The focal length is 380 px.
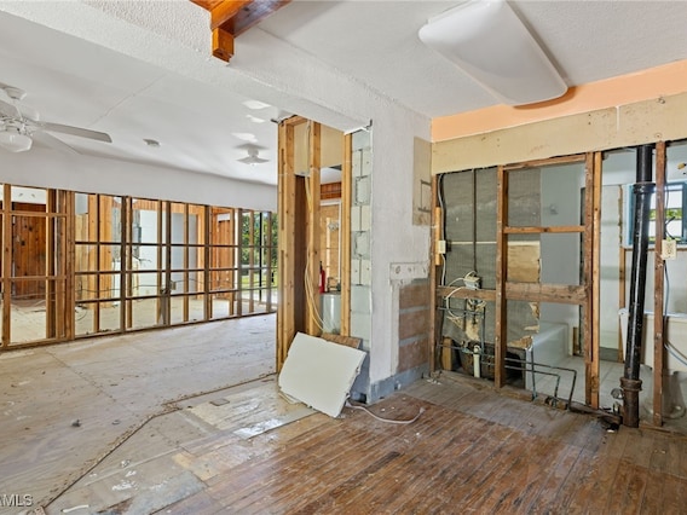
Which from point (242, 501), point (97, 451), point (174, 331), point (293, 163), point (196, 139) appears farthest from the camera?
point (174, 331)

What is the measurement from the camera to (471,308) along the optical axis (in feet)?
12.1

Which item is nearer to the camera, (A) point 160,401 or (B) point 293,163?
(A) point 160,401

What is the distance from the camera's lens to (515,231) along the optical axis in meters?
3.39

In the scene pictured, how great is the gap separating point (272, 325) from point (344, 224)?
3.85 metres

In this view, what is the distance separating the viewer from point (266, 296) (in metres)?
8.14

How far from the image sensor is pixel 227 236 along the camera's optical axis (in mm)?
9538

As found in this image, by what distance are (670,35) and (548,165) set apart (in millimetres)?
1087

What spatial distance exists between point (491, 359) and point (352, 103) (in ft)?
8.66

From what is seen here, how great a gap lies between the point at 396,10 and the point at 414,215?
186cm

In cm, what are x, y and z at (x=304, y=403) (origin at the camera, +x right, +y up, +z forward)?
(-33, -121, 317)

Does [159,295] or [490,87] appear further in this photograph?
[159,295]

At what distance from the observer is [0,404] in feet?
10.1

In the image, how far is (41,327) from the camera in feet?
20.0

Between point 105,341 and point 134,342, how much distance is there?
46cm

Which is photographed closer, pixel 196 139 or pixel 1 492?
pixel 1 492

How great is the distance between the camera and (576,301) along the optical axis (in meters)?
3.10

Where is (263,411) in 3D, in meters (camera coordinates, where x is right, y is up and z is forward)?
(-0.64, -1.23, 3.03)

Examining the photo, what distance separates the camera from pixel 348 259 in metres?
3.34

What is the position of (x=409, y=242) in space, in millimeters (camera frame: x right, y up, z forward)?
(613, 141, 3581)

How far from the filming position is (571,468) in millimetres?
2257

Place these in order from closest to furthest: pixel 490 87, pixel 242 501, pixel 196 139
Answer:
pixel 242 501 → pixel 490 87 → pixel 196 139

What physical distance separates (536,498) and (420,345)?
1.84 meters
